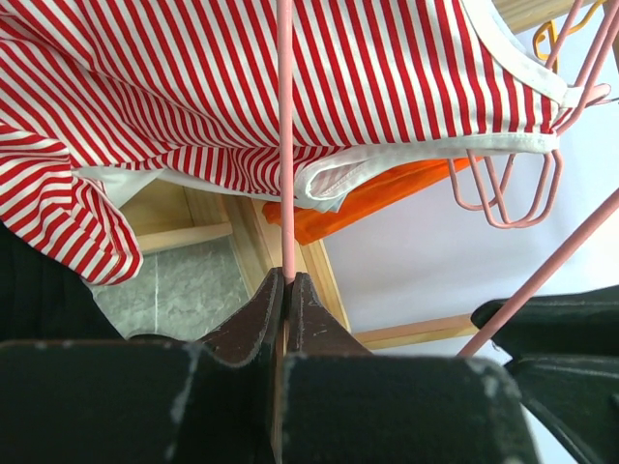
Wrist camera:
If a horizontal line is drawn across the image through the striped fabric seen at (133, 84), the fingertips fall below it.
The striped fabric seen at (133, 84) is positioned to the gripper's left.
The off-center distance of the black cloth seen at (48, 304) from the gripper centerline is 17.7cm to the left.
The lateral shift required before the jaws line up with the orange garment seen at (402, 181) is 10.5cm to the right.
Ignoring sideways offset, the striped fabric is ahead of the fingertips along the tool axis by 14.7cm.
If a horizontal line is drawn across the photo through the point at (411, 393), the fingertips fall above it.
